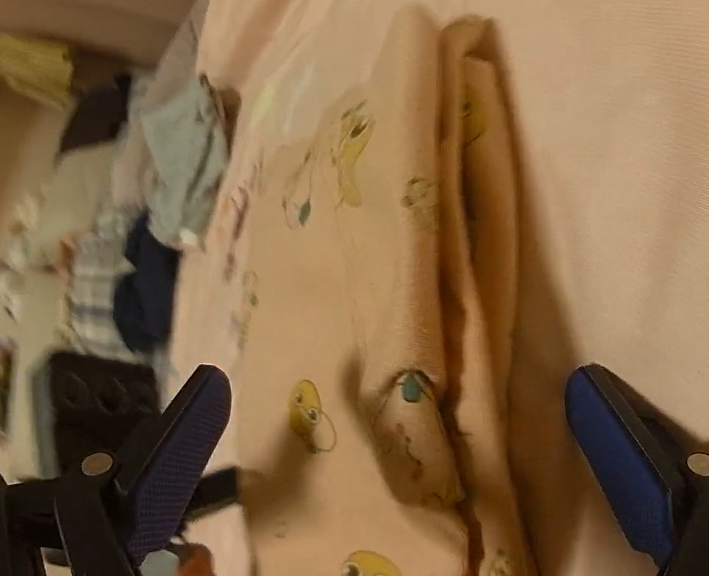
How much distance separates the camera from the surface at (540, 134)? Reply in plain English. The surface at (540, 134) has a depth from the camera of 108 millimetres.
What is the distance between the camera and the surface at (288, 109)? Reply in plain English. The surface at (288, 109) lies at roughly 357 millimetres from the camera.
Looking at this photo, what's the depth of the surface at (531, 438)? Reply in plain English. The surface at (531, 438) sits 98 millimetres from the camera.
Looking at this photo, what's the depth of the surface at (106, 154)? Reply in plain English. The camera sees the surface at (106, 154) at a depth of 1243 millimetres.
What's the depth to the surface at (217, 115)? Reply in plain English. The distance from the camera to the surface at (217, 115) is 614 millimetres.
